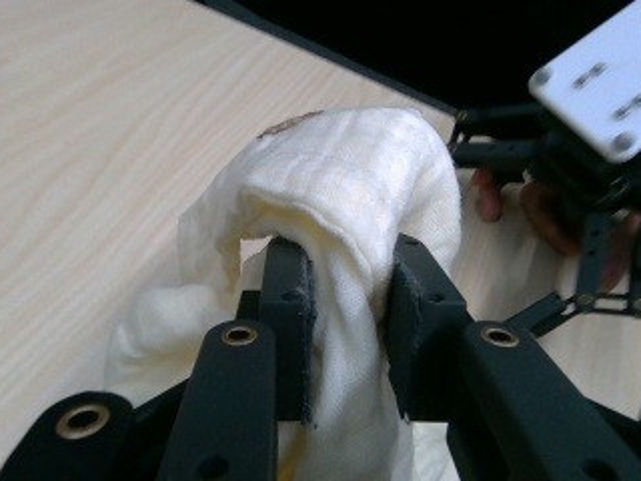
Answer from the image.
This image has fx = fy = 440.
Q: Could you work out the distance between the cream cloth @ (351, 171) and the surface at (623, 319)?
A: 10.2 in
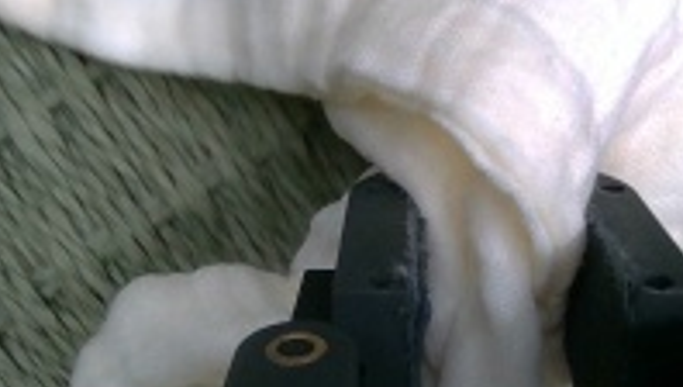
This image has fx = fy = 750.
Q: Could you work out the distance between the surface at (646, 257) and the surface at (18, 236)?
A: 4.3 in
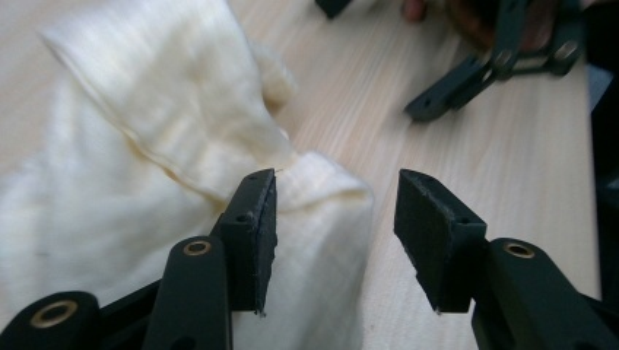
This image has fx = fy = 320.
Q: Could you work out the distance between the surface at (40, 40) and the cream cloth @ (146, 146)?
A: 4.1 in
